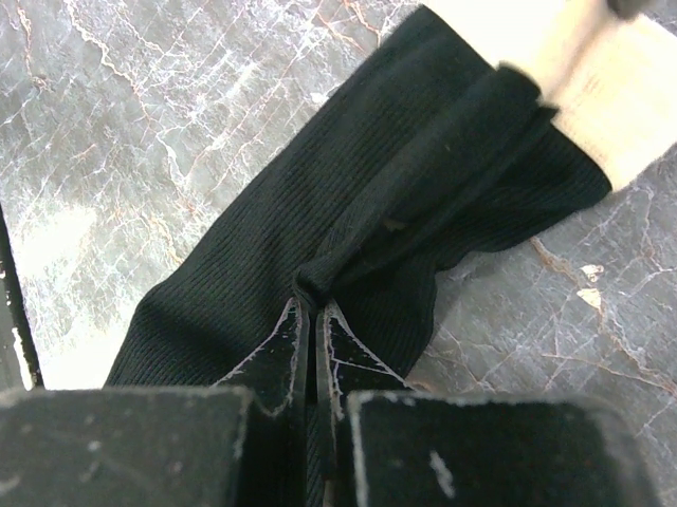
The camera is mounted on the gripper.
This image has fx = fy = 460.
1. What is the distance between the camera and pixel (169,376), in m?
The camera is 0.155 m from pixel (169,376).
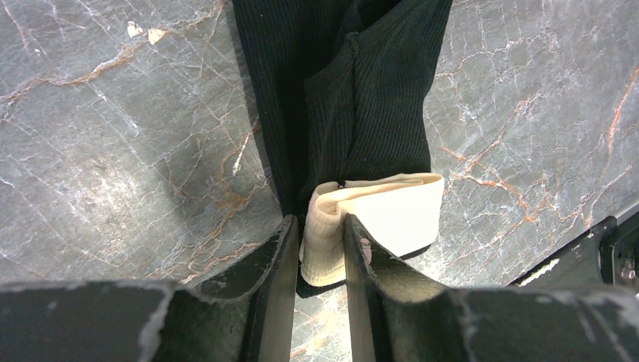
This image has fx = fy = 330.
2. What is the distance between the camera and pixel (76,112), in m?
The camera is 0.119 m from pixel (76,112).
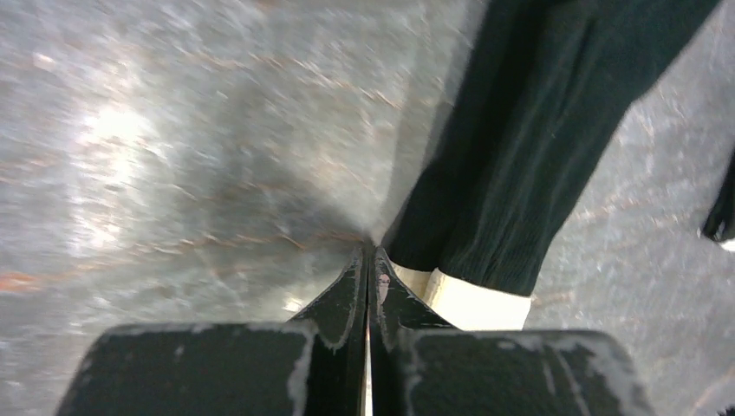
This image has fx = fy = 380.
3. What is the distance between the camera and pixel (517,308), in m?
The camera is 0.182 m from pixel (517,308).
